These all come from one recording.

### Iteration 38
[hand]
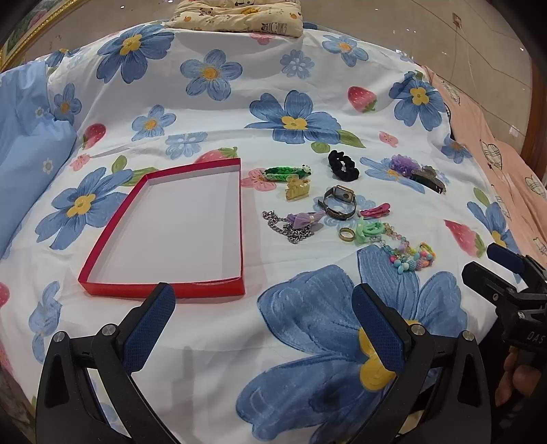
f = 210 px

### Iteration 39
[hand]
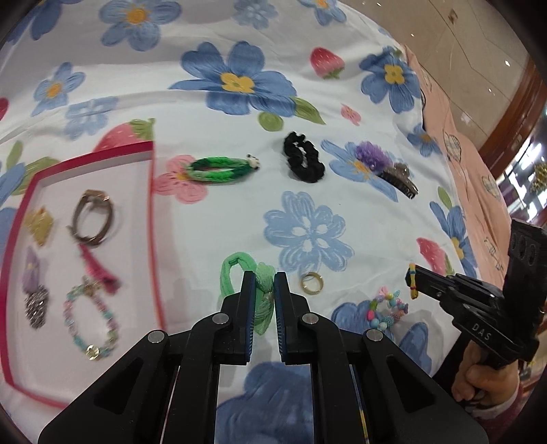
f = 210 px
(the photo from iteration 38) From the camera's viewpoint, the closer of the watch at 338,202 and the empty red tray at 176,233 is the empty red tray.
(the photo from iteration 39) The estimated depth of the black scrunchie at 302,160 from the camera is 29 centimeters.
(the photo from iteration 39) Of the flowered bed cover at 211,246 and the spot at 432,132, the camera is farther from the spot at 432,132.
